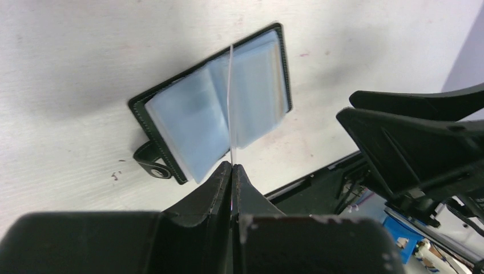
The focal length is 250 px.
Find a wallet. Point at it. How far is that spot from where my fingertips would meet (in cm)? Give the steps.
Where the fingertips would meet: pixel (232, 168), depth ~ 14.9 cm
Wallet: pixel (185, 111), depth ~ 21.5 cm
Forward = object depth - fingertip depth = 21.5 - 14.9 = 6.6 cm
Right of the fingertips ~ -4.3 cm
Down from the fingertips ~ -4.2 cm
Straight-line distance = sqrt(forward**2 + right**2 + down**2) = sqrt(6.6**2 + (-4.3)**2 + (-4.2)**2) = 8.9 cm
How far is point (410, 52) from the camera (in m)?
0.421
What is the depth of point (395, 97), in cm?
23.3
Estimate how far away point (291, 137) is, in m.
0.335
